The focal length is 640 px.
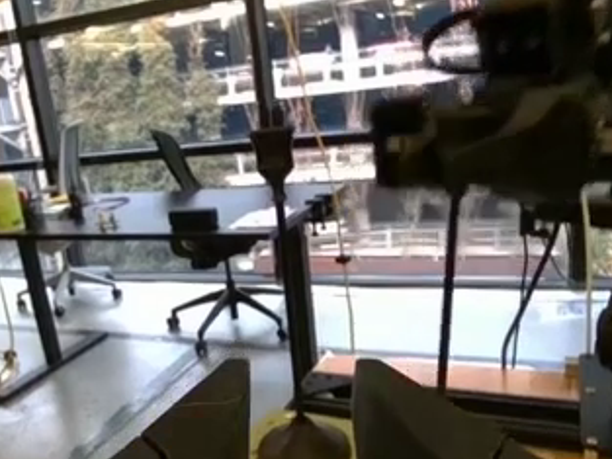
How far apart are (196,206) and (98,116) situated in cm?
188.0

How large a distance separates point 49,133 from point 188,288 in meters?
1.382

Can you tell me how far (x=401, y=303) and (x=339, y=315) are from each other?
1.154 ft

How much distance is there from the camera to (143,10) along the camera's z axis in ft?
11.836

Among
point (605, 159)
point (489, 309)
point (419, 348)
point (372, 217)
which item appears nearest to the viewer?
point (605, 159)

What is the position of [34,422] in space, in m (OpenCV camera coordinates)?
(-1.125, 0.799, 2.464)

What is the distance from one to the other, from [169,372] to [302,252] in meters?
0.953

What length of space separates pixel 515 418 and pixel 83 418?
7.108ft

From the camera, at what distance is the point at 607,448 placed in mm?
640

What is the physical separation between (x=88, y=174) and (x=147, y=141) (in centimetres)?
49.7

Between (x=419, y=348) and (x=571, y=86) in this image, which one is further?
(x=419, y=348)

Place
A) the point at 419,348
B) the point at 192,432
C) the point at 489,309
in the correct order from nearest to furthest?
the point at 192,432 → the point at 419,348 → the point at 489,309

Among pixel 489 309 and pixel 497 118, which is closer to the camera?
pixel 497 118

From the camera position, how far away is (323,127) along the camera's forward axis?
3.504 m

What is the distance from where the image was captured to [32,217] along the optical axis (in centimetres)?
253.6

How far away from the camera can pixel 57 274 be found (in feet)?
12.709

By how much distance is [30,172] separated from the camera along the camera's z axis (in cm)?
410.6

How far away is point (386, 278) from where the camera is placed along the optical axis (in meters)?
3.568

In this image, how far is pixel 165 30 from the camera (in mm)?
3596

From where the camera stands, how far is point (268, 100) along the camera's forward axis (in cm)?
351.8

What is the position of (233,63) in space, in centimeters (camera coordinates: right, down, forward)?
(-40.9, -91.2, 354.2)

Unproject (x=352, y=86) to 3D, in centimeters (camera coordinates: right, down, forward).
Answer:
(23.3, -73.9, 340.8)

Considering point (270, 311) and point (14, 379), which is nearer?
point (14, 379)
